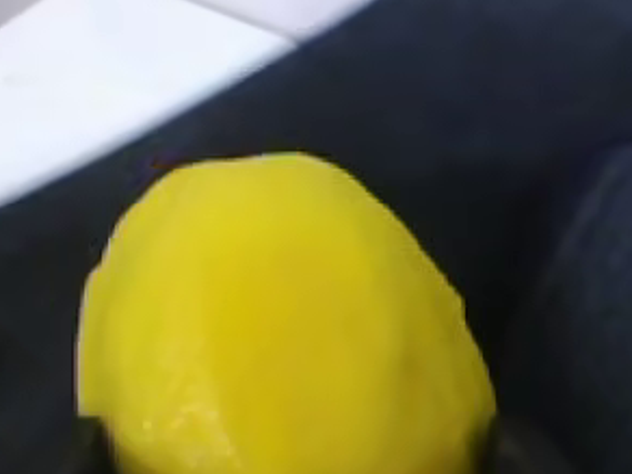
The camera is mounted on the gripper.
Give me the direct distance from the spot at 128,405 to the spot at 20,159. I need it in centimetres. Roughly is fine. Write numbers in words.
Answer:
Forty-five centimetres
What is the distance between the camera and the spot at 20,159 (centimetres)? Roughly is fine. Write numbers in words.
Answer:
Fifty-three centimetres
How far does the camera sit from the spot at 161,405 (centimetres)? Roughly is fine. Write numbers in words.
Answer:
Ten centimetres
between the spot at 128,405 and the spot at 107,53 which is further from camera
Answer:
The spot at 107,53
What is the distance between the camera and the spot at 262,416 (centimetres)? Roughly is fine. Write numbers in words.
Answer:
Ten centimetres
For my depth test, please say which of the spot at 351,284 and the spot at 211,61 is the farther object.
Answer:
The spot at 211,61
